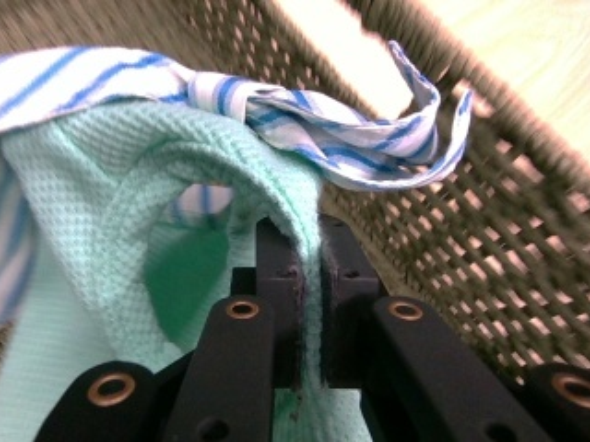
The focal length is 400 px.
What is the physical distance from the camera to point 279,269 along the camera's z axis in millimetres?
81

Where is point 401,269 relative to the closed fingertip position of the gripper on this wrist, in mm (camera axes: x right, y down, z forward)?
(55, 18, 104)

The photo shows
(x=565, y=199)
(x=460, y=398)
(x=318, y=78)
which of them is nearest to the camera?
(x=460, y=398)

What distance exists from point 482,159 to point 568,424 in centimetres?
9.8

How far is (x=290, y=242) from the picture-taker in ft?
0.30

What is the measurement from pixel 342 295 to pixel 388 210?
0.410ft

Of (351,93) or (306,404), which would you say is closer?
(306,404)

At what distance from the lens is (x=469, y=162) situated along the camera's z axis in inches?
5.56

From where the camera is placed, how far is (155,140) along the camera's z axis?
94mm

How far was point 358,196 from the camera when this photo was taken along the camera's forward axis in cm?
21.2

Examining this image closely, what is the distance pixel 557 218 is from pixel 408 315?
0.08 metres

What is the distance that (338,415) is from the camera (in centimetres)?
8.4

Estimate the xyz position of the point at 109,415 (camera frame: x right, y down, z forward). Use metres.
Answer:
(-0.024, 0.025, 0.049)

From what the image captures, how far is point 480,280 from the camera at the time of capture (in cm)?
17.4

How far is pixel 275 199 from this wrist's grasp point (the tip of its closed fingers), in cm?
2.5

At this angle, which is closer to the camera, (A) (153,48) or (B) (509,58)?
(A) (153,48)

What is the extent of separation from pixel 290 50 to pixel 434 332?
0.15 meters

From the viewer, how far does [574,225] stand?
12.4 centimetres

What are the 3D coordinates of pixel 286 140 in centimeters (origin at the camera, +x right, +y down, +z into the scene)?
(-0.2, -2.0, 10.1)

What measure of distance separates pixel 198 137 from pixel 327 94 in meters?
0.10

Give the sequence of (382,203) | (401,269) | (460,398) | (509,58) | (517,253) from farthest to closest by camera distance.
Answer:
(509,58), (401,269), (382,203), (517,253), (460,398)

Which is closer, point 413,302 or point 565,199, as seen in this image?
point 413,302

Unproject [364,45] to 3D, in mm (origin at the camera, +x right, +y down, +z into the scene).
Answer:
(46, -118, 273)

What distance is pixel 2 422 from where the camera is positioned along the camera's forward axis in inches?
5.81

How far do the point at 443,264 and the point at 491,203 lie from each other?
50 mm

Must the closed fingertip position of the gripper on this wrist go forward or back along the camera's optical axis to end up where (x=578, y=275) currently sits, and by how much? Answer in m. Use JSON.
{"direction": "forward", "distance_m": 0.021}

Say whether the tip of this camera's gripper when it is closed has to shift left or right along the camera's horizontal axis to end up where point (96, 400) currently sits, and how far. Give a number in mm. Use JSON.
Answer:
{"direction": "left", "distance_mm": 27}
